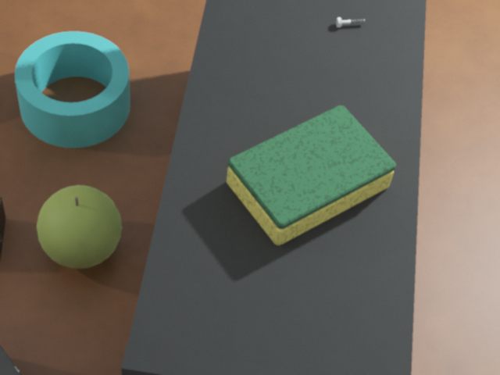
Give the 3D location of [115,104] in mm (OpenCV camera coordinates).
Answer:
(-126, -78, 943)

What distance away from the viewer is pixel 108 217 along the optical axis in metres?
0.851

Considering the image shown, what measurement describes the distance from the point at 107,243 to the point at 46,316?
82mm

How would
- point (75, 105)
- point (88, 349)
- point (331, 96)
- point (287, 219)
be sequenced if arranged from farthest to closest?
1. point (75, 105)
2. point (88, 349)
3. point (331, 96)
4. point (287, 219)

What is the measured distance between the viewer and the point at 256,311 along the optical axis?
1.999ft

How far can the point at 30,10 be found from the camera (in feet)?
3.492

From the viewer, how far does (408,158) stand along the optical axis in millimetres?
688

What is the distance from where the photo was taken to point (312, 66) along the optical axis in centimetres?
73.2

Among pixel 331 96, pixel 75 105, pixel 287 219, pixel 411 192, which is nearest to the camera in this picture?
pixel 287 219

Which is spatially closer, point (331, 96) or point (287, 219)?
point (287, 219)

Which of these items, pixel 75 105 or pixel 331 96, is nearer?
pixel 331 96

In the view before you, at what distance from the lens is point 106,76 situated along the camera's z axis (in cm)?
99.5

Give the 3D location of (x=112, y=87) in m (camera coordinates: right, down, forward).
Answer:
(-0.129, -0.094, 0.947)

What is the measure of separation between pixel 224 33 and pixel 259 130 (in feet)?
0.307

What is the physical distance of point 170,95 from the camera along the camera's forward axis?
3.314 feet

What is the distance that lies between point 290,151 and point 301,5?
0.539ft

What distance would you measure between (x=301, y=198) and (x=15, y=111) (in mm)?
447

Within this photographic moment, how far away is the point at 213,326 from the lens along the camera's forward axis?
0.601 metres

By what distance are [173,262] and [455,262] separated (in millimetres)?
377

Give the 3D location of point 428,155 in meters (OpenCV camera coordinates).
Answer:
(0.176, -0.032, 0.991)

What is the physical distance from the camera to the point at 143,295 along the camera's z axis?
2.000 feet

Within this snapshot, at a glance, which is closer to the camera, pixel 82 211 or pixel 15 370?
pixel 15 370

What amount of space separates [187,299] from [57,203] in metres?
0.273
